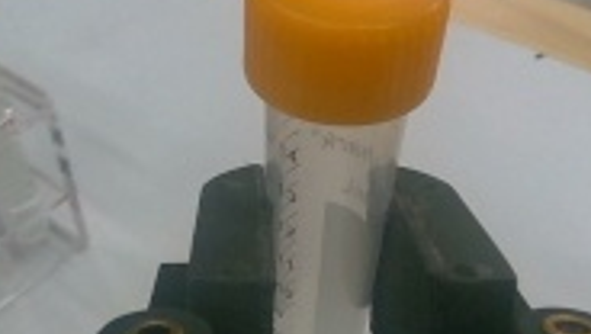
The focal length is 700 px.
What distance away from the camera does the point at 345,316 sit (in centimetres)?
9.5

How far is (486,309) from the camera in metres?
0.075

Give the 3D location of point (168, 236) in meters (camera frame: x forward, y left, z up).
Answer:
(0.281, 0.052, -0.028)

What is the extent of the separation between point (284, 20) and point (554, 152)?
290mm

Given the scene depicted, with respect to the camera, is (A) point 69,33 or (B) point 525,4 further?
(B) point 525,4

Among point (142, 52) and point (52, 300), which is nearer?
point (52, 300)

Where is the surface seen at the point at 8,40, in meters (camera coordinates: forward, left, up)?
(0.383, 0.157, 0.069)

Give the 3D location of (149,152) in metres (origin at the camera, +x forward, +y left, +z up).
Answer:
(0.319, 0.067, 0.006)

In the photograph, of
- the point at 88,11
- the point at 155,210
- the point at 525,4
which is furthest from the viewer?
the point at 525,4

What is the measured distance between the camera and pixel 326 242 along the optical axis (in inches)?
3.19

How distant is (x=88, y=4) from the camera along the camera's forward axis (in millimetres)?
411

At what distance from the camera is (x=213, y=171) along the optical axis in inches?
12.25

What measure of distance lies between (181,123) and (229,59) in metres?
0.057

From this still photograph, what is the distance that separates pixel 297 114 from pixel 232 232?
0.020 metres

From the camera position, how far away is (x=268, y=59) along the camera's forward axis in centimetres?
6.6

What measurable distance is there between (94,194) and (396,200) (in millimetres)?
232

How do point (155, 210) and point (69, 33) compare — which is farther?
point (69, 33)

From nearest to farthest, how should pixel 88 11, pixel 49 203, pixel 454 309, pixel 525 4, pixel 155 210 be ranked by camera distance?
pixel 454 309 → pixel 49 203 → pixel 155 210 → pixel 88 11 → pixel 525 4

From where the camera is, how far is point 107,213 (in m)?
0.290

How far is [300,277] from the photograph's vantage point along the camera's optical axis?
87mm

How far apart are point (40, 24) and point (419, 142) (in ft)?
0.731

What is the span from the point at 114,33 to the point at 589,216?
26.1 centimetres

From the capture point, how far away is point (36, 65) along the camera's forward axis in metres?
0.365
